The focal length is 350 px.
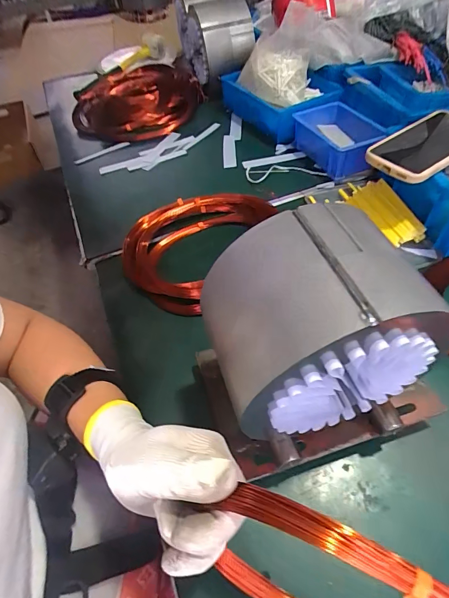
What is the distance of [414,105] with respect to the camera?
52.3 cm

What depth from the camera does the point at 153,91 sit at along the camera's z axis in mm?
765

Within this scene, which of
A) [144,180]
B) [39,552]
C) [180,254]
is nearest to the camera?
[39,552]

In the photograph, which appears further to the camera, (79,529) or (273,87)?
(273,87)

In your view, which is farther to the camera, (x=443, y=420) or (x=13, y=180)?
(x=13, y=180)

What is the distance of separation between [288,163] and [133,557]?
587 millimetres

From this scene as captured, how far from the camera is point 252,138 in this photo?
667 mm

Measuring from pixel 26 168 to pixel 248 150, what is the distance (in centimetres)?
168.2

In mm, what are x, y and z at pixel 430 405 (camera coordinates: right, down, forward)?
(188, 97, 322)

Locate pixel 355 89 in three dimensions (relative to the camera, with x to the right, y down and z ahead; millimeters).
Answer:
(221, -353, 597)

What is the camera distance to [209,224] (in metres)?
0.522

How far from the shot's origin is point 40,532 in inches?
11.50

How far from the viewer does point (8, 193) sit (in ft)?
6.149

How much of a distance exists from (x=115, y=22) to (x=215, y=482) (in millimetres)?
1469

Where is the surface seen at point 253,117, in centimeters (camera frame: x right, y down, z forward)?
(5.6, -35.0, 68.2)

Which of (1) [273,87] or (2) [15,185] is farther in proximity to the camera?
(2) [15,185]

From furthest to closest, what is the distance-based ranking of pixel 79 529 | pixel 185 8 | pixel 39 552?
pixel 185 8 → pixel 79 529 → pixel 39 552

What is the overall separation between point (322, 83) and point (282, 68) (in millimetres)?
85

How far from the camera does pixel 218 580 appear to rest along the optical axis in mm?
273

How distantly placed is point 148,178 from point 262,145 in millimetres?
213

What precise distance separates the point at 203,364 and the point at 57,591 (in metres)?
0.223

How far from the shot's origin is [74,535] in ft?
1.090

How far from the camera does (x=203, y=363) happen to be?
36.6 centimetres
